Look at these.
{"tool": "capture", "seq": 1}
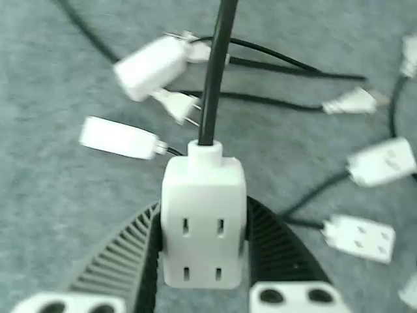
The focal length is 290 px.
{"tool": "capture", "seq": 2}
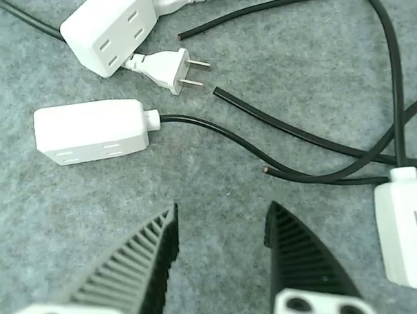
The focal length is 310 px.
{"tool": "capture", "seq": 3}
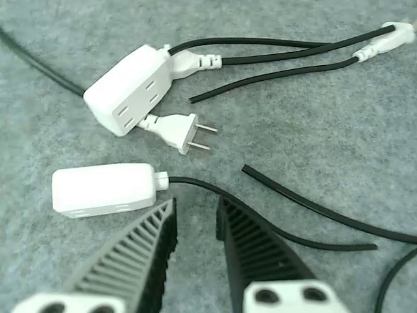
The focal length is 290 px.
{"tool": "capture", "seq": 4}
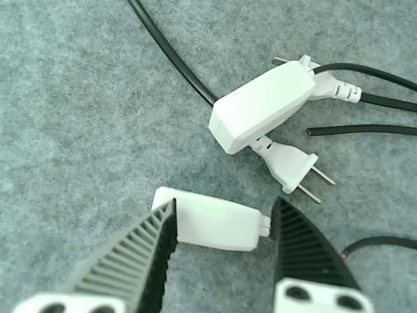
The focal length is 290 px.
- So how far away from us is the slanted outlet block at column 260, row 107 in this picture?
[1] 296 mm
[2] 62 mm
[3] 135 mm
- [3]
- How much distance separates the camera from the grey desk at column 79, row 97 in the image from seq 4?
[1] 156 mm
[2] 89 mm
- [1]
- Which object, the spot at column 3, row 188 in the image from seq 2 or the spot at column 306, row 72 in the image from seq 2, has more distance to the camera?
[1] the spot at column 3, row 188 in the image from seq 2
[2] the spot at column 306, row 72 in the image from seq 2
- [2]
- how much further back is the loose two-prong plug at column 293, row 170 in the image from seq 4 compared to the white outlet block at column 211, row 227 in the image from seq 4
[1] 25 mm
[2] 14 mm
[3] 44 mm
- [1]
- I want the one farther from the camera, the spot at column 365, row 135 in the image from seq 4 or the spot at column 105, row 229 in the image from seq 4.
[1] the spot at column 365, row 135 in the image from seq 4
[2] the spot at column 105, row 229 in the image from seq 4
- [1]
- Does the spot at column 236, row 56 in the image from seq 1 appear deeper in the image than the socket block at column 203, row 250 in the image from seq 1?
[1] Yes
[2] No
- [1]
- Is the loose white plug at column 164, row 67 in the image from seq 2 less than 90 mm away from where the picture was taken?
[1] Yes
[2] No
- [2]
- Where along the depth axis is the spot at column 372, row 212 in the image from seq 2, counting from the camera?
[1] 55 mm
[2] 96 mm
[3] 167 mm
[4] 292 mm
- [3]
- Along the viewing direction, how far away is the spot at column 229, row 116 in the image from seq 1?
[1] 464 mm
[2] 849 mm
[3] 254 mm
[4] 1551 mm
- [3]
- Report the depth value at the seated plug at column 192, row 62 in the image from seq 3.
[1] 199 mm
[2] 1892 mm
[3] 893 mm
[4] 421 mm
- [1]
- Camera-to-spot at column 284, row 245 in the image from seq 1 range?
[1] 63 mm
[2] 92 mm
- [2]
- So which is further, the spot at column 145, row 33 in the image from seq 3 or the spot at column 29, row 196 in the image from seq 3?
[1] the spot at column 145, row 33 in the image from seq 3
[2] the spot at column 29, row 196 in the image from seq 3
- [1]
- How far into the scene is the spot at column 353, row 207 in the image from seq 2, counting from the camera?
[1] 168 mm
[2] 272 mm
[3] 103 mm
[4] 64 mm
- [1]
